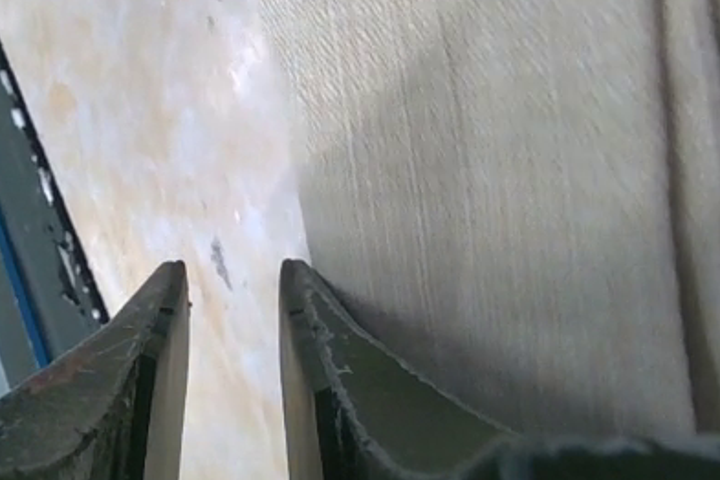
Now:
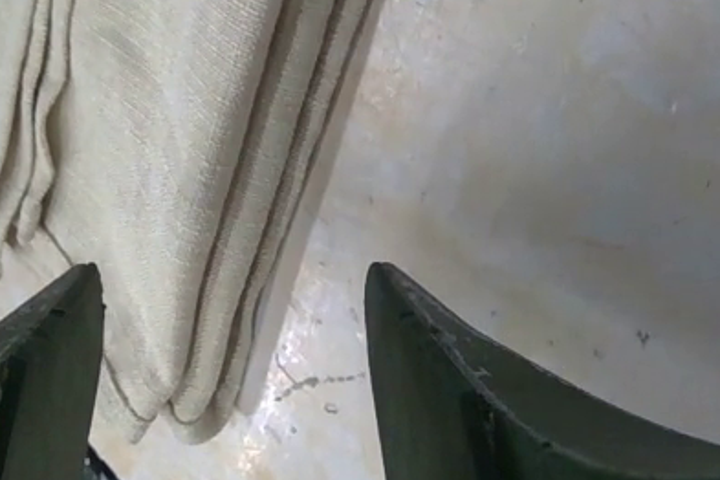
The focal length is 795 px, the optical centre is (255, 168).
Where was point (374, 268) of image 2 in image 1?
on the gripper
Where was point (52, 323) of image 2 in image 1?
on the gripper
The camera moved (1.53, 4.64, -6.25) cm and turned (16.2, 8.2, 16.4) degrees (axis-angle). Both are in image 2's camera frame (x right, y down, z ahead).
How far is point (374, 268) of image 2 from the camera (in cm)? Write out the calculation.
Match in image 1: it moves with the camera, so can't triangulate
Depth by eye ≈ 14.0 cm
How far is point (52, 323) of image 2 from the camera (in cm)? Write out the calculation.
Match in image 1: it moves with the camera, so can't triangulate
Depth by eye ≈ 10.8 cm
